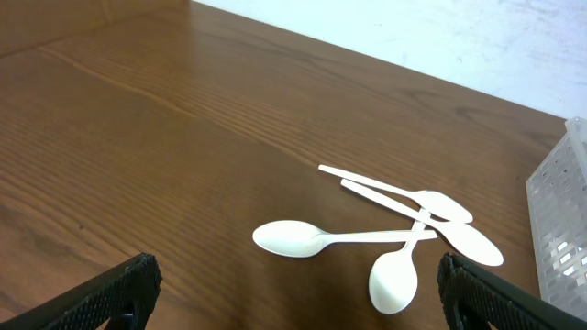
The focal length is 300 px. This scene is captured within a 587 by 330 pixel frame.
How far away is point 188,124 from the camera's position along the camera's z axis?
14.12 inches

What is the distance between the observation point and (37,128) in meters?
0.318

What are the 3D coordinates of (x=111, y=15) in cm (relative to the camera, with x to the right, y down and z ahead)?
(-32.9, -26.9, 52.7)

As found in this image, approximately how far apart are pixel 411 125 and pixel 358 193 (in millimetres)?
173

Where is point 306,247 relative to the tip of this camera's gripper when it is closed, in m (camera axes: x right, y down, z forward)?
(0.010, 0.034, 0.153)

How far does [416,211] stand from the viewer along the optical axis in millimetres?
309

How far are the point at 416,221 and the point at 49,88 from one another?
0.462 m

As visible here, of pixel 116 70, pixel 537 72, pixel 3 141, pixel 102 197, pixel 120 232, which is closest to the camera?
pixel 120 232

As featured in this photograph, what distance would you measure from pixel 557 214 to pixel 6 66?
66.4 centimetres

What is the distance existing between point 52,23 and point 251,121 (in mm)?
363

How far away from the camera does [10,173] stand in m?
0.273

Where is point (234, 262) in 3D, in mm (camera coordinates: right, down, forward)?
(-50, 79, 241)

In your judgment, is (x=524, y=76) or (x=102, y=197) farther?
(x=524, y=76)

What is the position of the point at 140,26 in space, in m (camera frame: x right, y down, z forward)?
(-0.282, -0.254, 0.537)

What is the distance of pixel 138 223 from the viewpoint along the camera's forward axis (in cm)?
25.4

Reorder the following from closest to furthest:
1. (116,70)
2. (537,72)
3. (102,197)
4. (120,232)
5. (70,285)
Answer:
(70,285) → (120,232) → (102,197) → (116,70) → (537,72)

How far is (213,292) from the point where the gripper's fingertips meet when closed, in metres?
0.153

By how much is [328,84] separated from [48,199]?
38.2 cm

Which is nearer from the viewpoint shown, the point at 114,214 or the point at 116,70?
the point at 114,214

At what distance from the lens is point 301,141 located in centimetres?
36.4

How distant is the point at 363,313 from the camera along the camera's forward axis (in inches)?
8.89

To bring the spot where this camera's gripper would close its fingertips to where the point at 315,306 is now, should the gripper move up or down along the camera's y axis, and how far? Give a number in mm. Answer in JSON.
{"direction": "down", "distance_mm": 73}

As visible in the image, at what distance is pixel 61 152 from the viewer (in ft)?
0.981

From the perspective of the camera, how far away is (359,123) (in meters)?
0.409

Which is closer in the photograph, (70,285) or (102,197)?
(70,285)

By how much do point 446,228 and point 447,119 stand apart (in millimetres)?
228

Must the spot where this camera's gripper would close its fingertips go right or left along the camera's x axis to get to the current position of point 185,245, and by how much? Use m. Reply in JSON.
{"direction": "left", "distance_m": 0.090}
